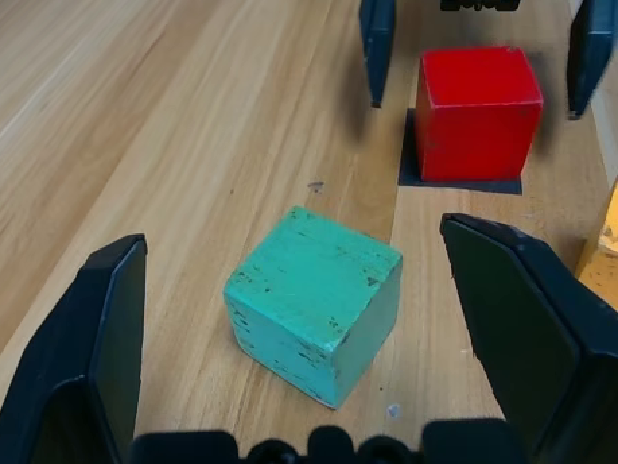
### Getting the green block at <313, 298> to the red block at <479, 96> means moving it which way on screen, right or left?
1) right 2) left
1)

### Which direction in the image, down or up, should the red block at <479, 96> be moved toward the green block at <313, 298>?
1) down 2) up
1)

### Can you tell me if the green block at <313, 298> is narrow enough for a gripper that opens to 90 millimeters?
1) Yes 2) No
1)

